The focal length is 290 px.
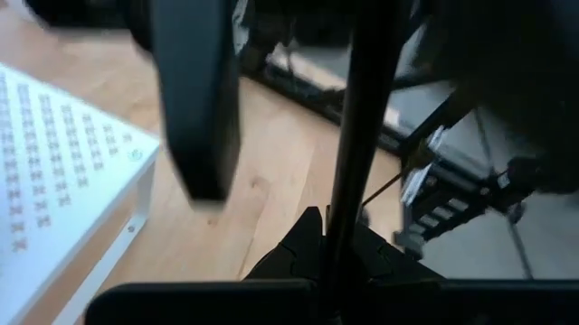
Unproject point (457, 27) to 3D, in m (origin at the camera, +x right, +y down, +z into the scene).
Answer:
(0.035, -0.029, 0.061)

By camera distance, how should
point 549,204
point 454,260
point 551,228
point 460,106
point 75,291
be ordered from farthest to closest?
point 549,204, point 551,228, point 454,260, point 460,106, point 75,291

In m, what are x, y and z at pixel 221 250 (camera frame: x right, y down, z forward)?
(-0.083, 0.100, 0.343)

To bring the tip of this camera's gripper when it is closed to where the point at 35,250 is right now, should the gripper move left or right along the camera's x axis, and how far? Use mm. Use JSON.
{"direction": "left", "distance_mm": 152}

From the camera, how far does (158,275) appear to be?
0.985 feet

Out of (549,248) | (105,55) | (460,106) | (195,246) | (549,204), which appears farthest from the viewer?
(549,204)

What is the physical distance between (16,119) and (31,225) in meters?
0.083

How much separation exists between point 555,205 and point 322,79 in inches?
131.90

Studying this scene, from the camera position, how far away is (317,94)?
0.576 m

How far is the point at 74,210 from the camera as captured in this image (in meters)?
0.180

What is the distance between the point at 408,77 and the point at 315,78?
0.215 meters

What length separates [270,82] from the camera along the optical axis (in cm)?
56.8

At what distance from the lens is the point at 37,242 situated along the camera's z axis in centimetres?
16.3

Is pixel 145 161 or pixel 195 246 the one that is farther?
pixel 195 246

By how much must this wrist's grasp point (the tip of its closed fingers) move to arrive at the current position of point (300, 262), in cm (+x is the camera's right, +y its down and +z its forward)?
(-0.8, 0.2, -4.5)

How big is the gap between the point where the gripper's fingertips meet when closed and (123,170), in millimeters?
165

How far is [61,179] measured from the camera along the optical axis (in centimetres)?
18.8

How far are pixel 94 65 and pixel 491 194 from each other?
78.9 cm

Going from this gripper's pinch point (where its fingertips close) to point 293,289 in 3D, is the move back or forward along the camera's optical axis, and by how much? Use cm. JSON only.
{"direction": "back", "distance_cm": 7.5}

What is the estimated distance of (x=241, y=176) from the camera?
41.9 cm

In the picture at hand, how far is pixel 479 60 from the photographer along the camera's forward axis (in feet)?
0.188

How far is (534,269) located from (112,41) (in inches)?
107.05

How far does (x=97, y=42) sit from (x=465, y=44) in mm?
560

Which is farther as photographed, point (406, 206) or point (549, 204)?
point (549, 204)

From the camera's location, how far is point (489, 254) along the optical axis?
1.941 m

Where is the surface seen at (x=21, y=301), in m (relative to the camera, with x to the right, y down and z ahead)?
(-0.136, 0.068, 0.147)

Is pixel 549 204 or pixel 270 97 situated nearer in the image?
pixel 270 97
